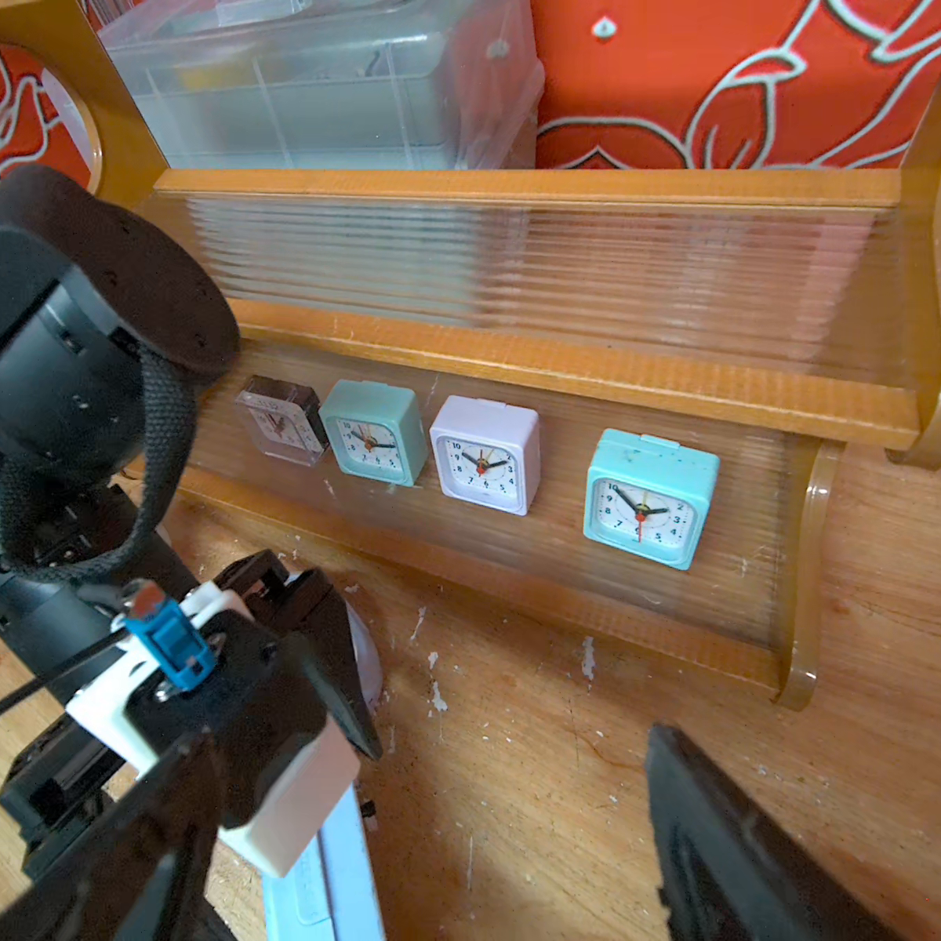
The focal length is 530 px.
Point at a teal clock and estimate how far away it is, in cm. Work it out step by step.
Location: (652, 478)
Endpoints: (629, 551), (664, 439)
Apparent span = √((664 − 629)² + (551 − 439)²) = 117 px
Real span ≈ 6.3 cm
Depth = focal length × real span ÷ apparent span = 530 × 6.3 ÷ 117 = 28.5 cm
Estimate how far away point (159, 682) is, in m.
0.157
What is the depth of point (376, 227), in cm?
32.2
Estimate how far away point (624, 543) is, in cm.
30.5
